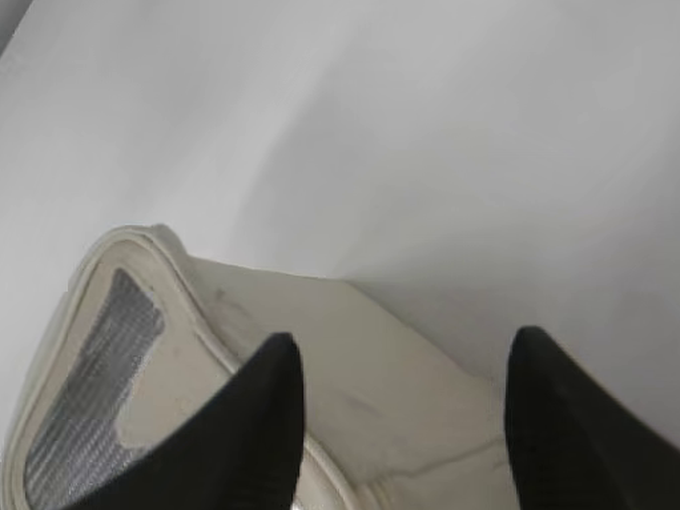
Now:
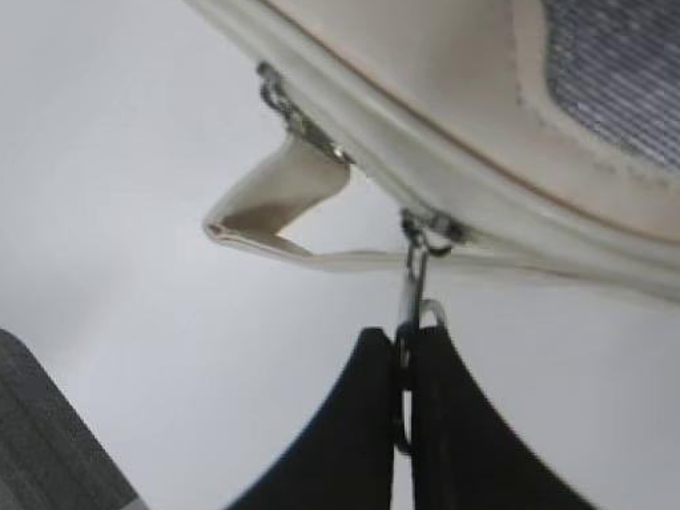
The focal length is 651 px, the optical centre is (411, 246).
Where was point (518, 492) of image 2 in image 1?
on the gripper
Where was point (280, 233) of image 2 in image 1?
out of view
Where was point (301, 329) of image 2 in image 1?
out of view
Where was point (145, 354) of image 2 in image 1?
out of view
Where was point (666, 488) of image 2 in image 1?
out of view
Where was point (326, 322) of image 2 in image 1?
out of view
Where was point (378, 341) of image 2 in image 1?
on the gripper
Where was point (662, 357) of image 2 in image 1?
out of view
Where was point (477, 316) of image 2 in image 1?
out of view
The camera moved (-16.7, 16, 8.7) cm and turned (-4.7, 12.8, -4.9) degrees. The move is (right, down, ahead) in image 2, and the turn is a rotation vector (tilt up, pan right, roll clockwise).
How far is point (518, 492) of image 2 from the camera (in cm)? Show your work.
Same point in image 1: it moves with the camera, so can't triangulate
Estimated depth: about 7.0 cm
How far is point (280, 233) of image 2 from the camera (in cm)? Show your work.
Same point in image 1: out of view, so can't triangulate
Estimated depth: about 25.6 cm
